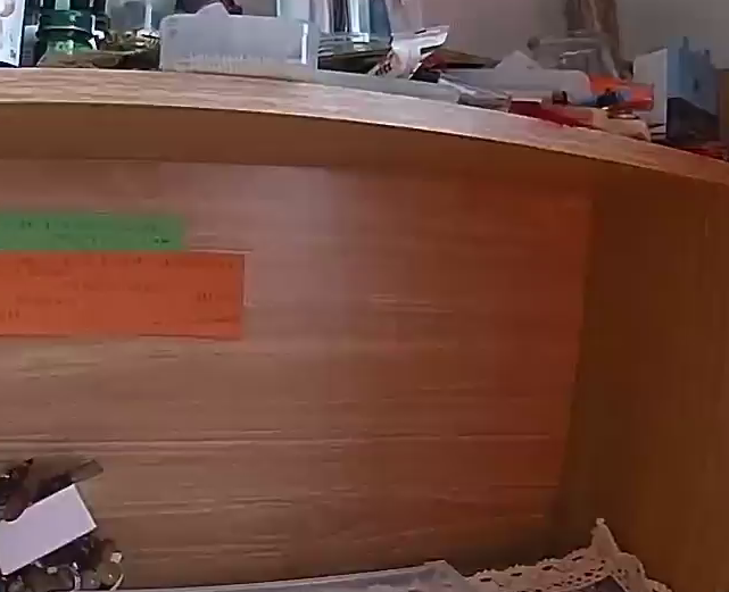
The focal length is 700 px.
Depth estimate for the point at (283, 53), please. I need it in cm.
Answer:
26.9 centimeters.
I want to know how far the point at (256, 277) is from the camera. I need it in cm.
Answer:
51.4 centimeters.
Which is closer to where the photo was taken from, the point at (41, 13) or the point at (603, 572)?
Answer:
The point at (41, 13).
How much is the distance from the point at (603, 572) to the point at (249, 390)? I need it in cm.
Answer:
34.0 centimeters.
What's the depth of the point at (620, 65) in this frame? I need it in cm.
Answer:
52.6 centimeters.
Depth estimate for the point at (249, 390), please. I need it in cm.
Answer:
52.2 centimeters.
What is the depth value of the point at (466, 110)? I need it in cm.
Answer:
32.2 centimeters.
